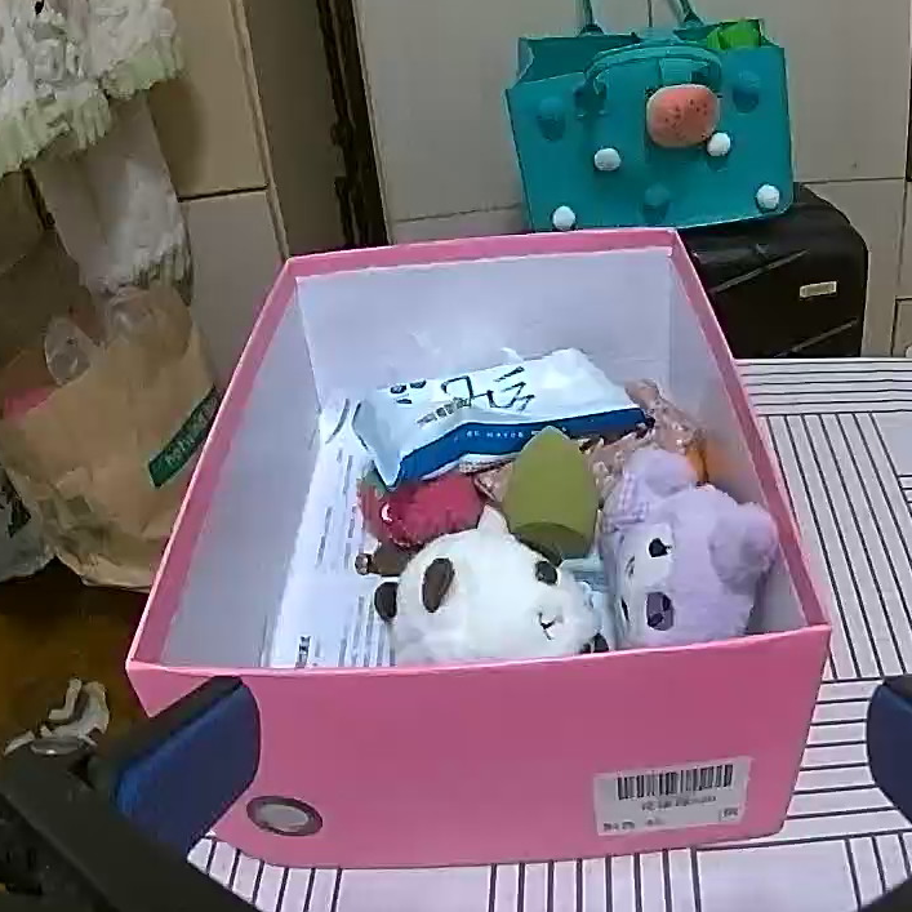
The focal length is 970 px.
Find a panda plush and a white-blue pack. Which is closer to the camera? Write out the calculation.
Panda plush: pixel (485, 600), depth ≈ 33.9 cm
White-blue pack: pixel (495, 414), depth ≈ 42.3 cm
Depths: 33.9 < 42.3
Closer to the camera: panda plush
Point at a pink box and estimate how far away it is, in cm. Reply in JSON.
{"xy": [489, 764], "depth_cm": 28.2}
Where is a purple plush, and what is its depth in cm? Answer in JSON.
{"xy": [684, 551], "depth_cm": 33.6}
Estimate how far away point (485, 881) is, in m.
0.317
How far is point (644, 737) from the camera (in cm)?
27.7
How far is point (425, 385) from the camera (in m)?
0.462
